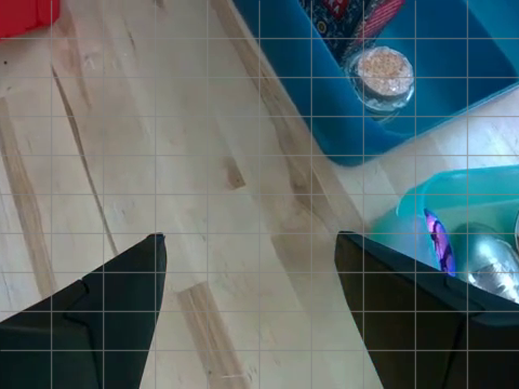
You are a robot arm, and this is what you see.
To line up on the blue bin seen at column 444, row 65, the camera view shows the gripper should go up.
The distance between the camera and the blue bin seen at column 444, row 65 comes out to 256 millimeters.
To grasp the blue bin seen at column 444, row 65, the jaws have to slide right.
